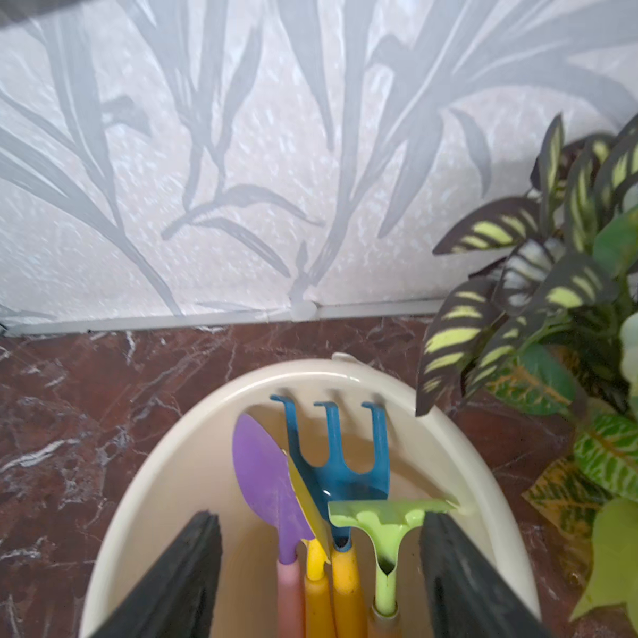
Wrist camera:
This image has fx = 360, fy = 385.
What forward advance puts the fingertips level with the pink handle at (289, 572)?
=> 3.8 in
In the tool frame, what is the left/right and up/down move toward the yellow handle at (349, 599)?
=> right 0.8 in / down 7.3 in
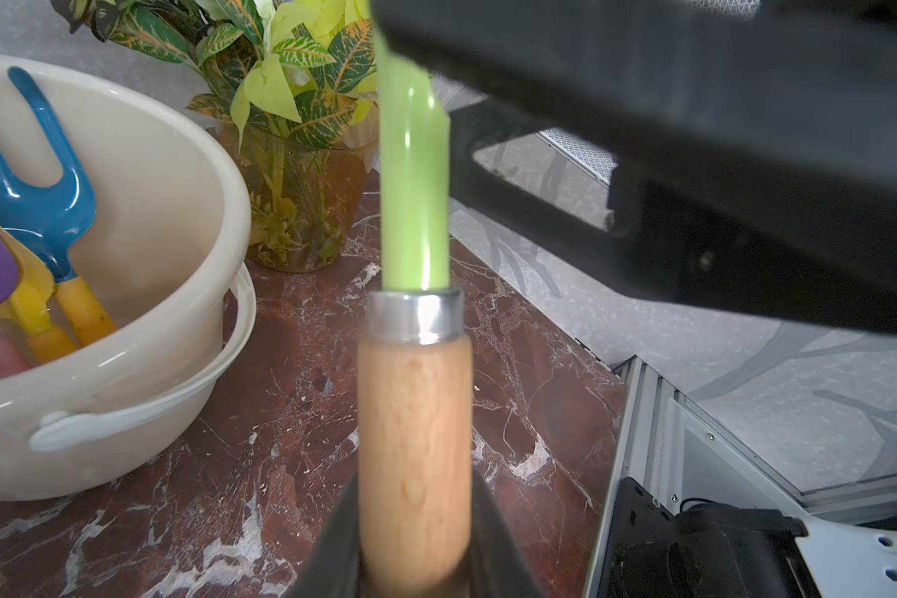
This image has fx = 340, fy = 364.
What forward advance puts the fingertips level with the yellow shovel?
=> 4.7 in
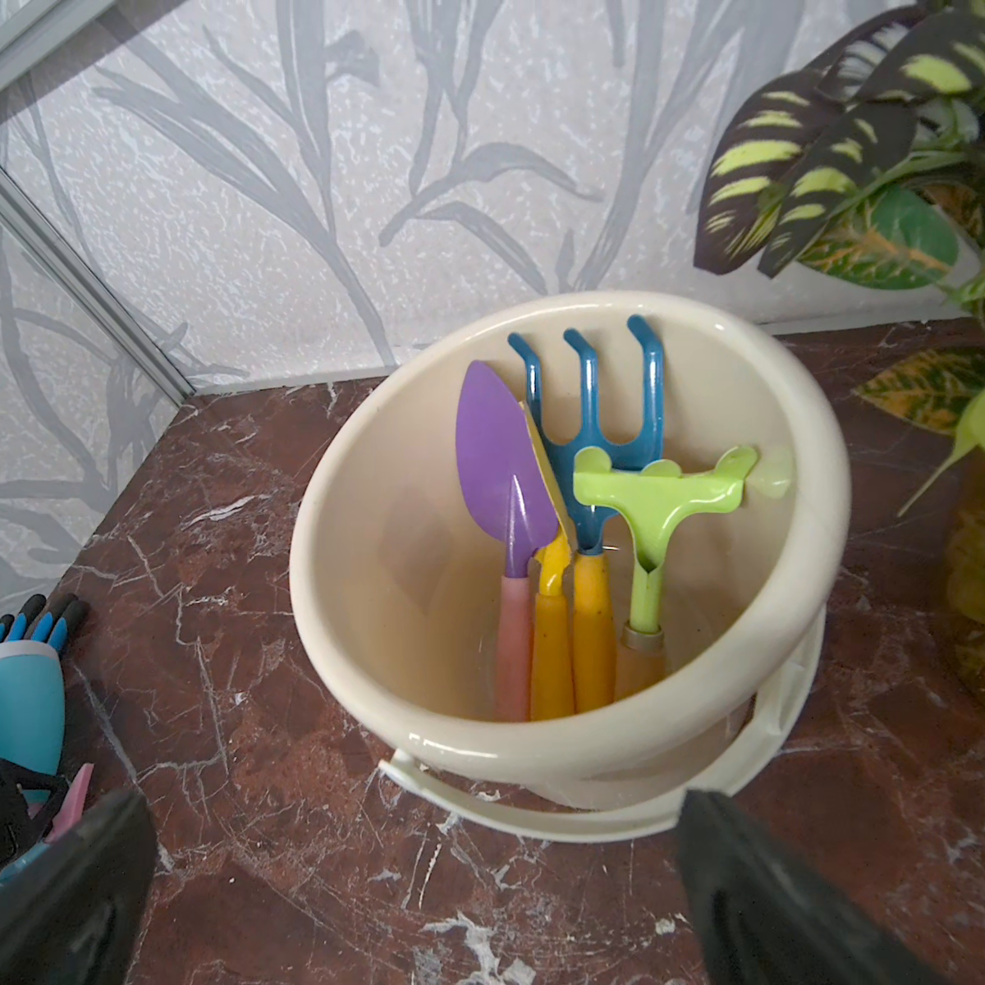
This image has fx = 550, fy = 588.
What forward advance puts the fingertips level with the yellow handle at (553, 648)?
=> 6.8 in
